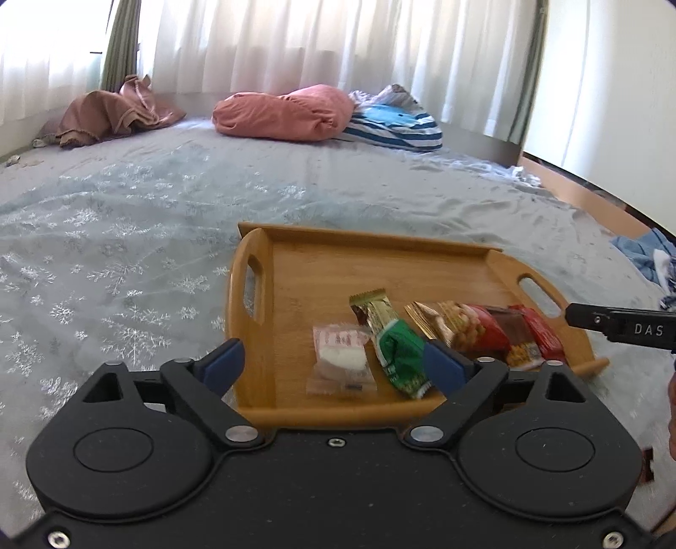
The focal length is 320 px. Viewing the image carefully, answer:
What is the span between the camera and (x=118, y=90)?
109.1 centimetres

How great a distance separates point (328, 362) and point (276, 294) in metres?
0.102

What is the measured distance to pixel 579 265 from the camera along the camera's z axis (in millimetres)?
510

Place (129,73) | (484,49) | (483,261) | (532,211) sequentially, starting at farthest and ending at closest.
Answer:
(484,49) > (129,73) > (532,211) > (483,261)

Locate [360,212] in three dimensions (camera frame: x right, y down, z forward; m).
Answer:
(0.032, -0.074, 0.426)

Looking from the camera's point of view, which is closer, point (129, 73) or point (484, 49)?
point (129, 73)

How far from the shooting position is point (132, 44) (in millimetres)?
1047

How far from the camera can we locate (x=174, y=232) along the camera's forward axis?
331 mm

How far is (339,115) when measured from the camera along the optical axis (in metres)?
1.031

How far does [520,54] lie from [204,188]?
1914 millimetres

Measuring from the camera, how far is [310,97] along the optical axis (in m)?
1.045

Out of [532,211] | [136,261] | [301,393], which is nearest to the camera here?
[301,393]

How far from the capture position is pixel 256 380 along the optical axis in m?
0.183

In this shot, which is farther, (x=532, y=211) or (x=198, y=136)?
(x=198, y=136)

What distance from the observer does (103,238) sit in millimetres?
298

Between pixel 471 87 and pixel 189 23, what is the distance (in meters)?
1.572

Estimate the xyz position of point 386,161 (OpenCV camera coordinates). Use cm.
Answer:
(15.5, -32.9, 94.5)

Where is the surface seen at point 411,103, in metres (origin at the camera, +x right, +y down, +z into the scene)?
(0.336, -0.737, 1.262)

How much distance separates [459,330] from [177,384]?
0.204m

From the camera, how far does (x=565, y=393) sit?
0.234ft

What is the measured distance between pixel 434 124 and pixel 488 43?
30.15 inches

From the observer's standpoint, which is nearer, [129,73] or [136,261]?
[136,261]

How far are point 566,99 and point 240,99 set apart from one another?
4.763 ft
